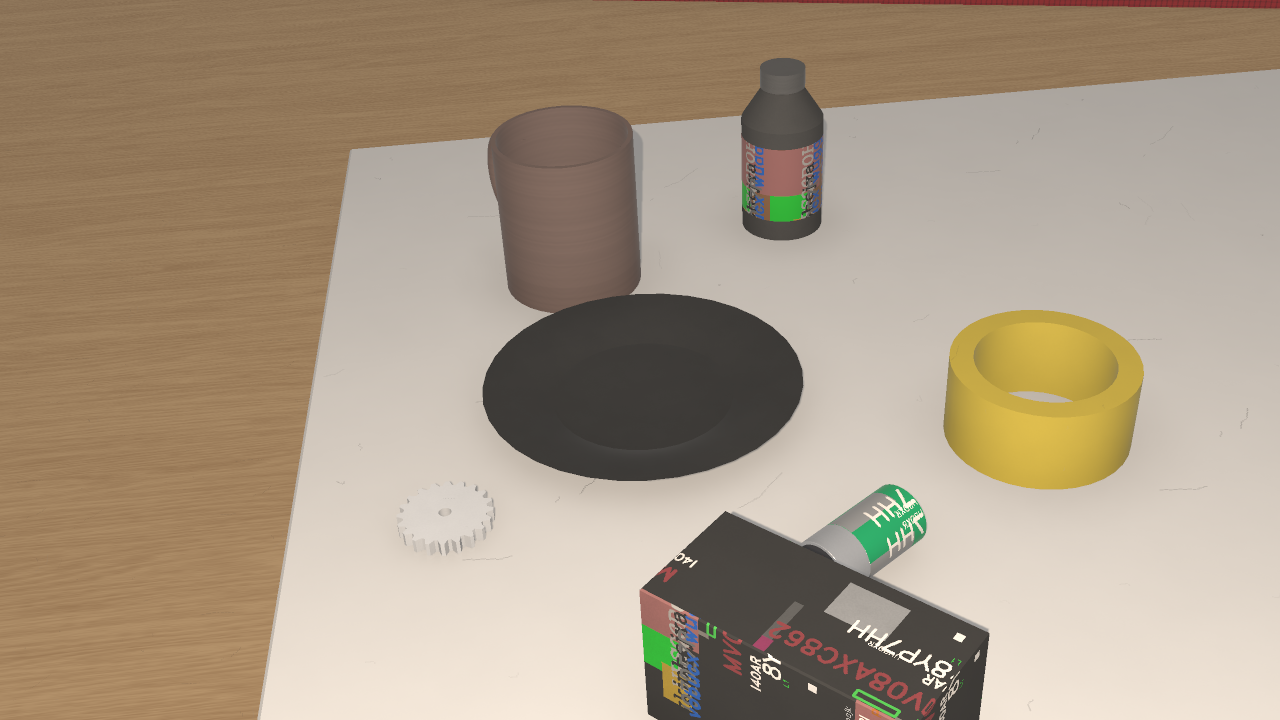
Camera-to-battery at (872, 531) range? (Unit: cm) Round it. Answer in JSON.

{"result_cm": 70}

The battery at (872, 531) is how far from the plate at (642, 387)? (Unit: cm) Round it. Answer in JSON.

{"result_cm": 20}

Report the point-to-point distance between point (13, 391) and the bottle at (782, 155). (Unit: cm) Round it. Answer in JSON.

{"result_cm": 176}

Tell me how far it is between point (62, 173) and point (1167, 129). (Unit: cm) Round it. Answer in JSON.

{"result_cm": 245}

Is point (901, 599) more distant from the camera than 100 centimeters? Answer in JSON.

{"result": false}

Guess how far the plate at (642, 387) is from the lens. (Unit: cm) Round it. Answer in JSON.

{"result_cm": 86}

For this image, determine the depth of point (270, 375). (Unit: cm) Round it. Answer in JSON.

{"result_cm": 232}

